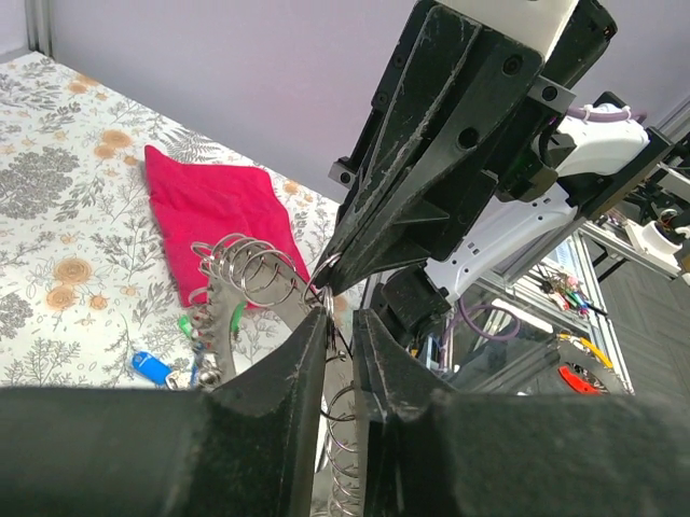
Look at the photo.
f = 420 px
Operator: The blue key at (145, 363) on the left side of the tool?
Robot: Yes
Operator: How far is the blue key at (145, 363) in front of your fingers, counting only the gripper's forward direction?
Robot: 13.3 centimetres
